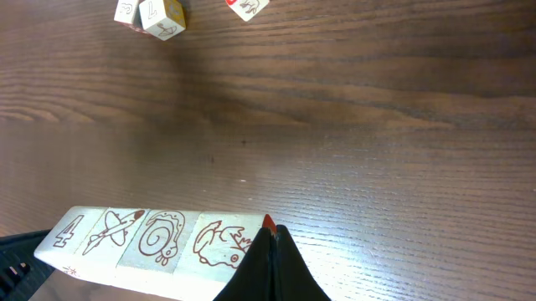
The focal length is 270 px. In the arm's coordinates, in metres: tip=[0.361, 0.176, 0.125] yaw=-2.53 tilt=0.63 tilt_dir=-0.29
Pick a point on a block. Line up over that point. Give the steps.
Block: at (161, 12)
Spot straight below the gripper: (335, 202)
Error right in the picture ≈ -0.152 m
Error up in the picture ≈ 0.171 m
Picture right, in the arm's axes = (cos(yaw), sin(yaw)) = (cos(-2.53), sin(-2.53)) = (-0.819, -0.574)
Picture up, in the arm's axes = (-sin(yaw), cos(yaw)) = (0.574, -0.819)
Move = error right · picture right + error up · picture up = -0.152 · (-0.819, -0.574) + 0.171 · (0.574, -0.819) = (0.223, -0.053) m
New position = tip + move = (0.361, 0.176) + (0.223, -0.053) = (0.584, 0.123) m
Distance to move = √(0.223² + (-0.053)²) = 0.229 m
Lined up already (within 0.02 m)? 0.229 ≥ 0.02, so no
